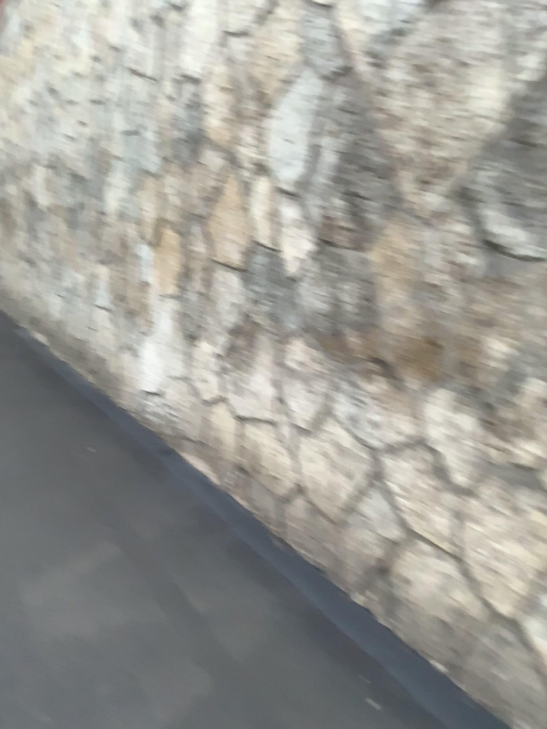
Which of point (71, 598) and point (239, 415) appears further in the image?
point (239, 415)

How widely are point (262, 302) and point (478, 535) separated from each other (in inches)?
57.1

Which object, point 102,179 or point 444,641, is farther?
point 102,179

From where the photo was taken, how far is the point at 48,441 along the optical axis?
4.04 m

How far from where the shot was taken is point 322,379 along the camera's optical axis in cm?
249

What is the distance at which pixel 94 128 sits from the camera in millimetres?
4828

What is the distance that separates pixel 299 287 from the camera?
257 centimetres

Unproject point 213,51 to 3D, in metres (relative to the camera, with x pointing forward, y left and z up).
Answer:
(2.99, 0.29, 1.52)

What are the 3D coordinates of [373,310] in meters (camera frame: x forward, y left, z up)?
(2.17, -0.36, 0.17)

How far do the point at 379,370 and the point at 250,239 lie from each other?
3.43 feet

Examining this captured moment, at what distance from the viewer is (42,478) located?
3.48 m

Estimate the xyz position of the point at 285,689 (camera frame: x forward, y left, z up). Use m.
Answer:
(1.96, -0.04, -1.09)

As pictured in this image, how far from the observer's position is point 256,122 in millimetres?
2721

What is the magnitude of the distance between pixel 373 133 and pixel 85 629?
6.78 feet

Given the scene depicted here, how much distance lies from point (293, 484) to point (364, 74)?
1.72 meters

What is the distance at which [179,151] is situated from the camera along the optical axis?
11.3 ft

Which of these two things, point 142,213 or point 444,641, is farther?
point 142,213

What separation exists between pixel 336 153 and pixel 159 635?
1900 mm

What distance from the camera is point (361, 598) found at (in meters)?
2.38

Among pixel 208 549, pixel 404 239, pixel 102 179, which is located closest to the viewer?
pixel 404 239

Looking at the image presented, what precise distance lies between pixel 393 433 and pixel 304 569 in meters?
0.85

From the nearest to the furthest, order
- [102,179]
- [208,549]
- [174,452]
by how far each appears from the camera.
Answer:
[208,549]
[174,452]
[102,179]

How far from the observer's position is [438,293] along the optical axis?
1895 mm
